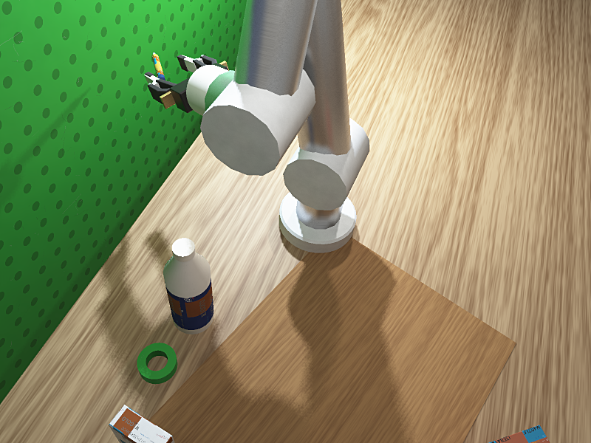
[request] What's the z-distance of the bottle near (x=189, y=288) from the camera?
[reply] The bottle near (x=189, y=288) lies at roughly 0.719 m from the camera.
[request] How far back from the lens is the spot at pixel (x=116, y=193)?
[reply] Seen from the camera, the spot at pixel (x=116, y=193) lies at a depth of 1.131 m.
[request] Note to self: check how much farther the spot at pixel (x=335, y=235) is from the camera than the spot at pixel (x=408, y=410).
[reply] The depth gap between the spot at pixel (x=408, y=410) and the farther spot at pixel (x=335, y=235) is 0.148 m.
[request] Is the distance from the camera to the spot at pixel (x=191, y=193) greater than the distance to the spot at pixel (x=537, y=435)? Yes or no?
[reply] Yes.
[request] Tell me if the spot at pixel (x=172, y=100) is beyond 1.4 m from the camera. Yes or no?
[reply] No.
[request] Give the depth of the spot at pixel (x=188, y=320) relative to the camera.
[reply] Measured from the camera, the spot at pixel (x=188, y=320) is 0.786 m away.
